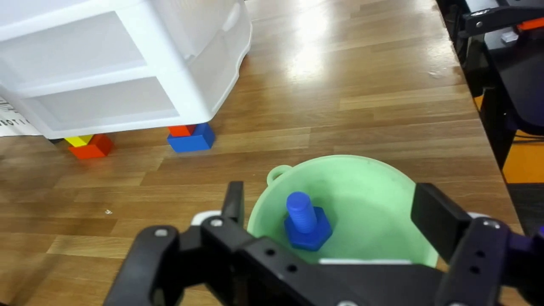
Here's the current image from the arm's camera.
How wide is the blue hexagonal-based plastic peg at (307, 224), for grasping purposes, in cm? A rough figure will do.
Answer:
My estimate is 4 centimetres.
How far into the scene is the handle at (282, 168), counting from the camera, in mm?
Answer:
Its depth is about 345 millimetres.
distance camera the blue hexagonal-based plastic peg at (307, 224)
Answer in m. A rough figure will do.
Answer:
I'd say 0.30 metres.
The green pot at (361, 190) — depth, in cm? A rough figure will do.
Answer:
Roughly 32 centimetres from the viewpoint.
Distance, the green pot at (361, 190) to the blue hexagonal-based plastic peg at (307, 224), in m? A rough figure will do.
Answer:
approx 0.07 metres
